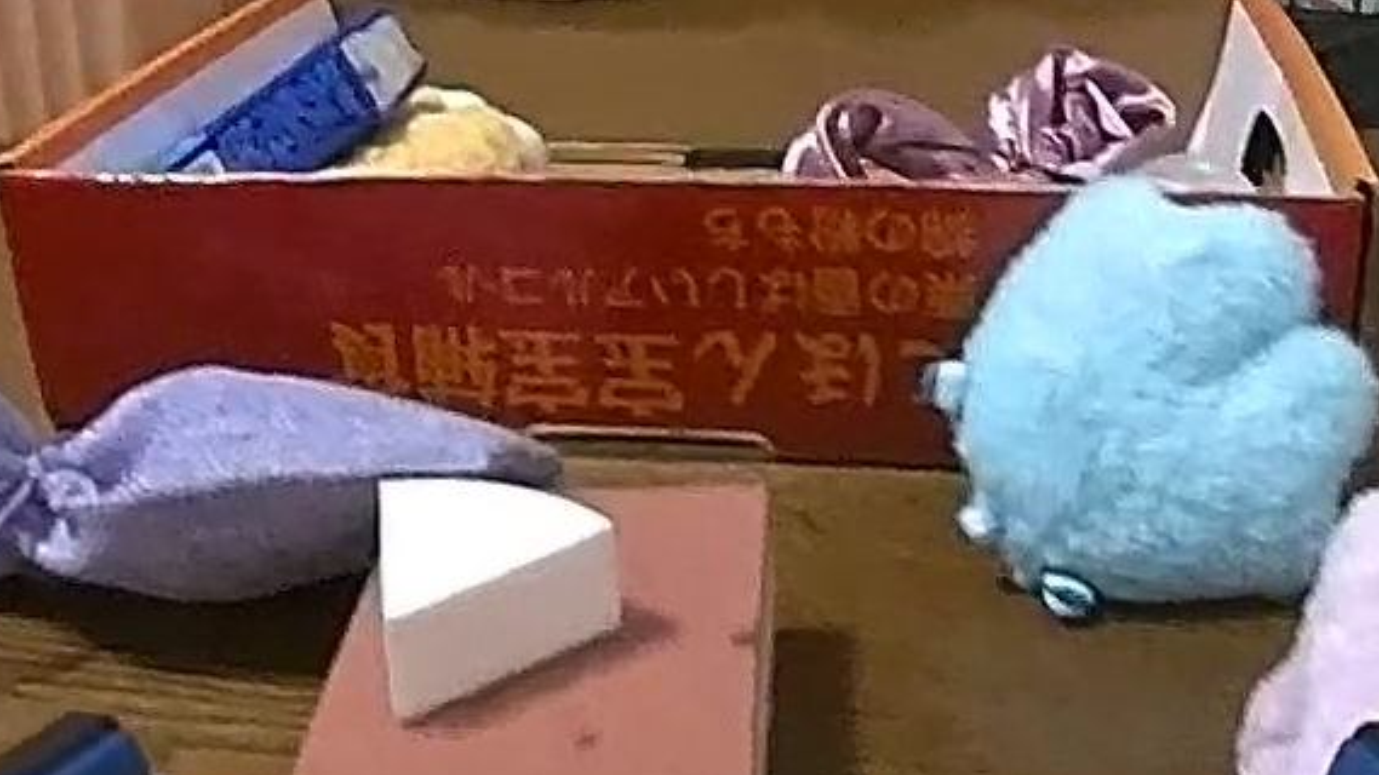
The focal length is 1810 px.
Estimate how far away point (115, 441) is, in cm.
36.0
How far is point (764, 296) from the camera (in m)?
0.404
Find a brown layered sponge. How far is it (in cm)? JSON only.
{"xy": [546, 739], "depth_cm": 27.0}
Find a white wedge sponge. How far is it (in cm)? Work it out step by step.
Position in the image: (485, 587)
Opposite edges: (484, 480), (501, 683)
Span in the image = sqrt((501 - 484)^2 + (683 - 480)^2) = 204 px
Physical span ≈ 3.4 cm
Depth = focal length * physical span / span in the image = 1810 * 3.4 / 204 = 30.2 cm
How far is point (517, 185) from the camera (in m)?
0.399
